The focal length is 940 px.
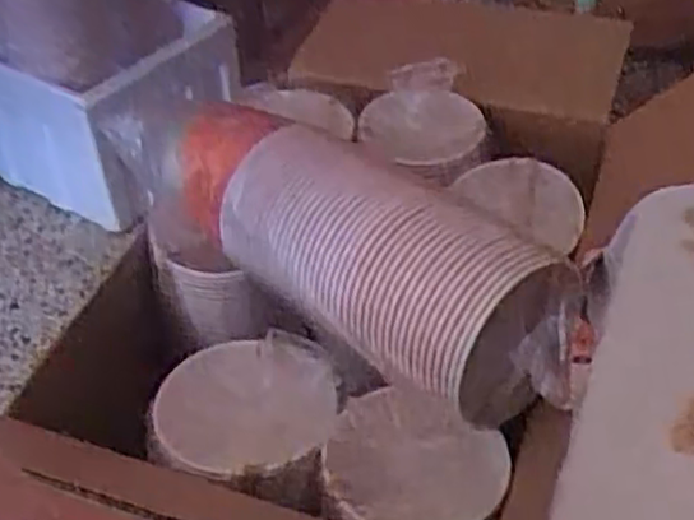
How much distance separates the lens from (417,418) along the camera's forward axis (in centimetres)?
84.3

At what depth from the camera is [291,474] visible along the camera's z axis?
0.84m

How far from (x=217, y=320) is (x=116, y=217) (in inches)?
28.62

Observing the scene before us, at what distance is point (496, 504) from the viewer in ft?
2.60

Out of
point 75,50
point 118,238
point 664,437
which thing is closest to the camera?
point 664,437

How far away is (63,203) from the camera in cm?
189.7

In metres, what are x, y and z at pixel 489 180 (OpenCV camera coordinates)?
(0.176, -0.099, 1.161)

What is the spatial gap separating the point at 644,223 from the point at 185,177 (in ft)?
1.80

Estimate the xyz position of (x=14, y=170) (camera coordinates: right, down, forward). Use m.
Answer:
(-0.649, -0.176, 1.869)

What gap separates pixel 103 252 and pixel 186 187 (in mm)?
875

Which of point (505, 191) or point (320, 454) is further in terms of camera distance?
point (505, 191)

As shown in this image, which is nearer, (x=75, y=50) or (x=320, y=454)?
(x=320, y=454)

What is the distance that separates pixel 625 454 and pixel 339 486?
0.38 meters

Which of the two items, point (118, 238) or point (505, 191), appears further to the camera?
point (118, 238)

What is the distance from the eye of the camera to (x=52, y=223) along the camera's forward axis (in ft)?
6.28

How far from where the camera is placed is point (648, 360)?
514 millimetres

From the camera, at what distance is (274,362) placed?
36.61 inches

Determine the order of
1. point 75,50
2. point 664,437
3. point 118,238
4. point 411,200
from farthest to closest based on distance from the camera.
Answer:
point 118,238, point 75,50, point 411,200, point 664,437

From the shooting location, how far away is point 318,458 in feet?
2.71

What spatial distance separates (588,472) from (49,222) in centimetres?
163.3

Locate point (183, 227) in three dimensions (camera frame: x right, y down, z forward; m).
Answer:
(-0.182, -0.036, 1.054)

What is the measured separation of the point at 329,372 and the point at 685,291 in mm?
420

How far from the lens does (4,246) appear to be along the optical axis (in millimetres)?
1899
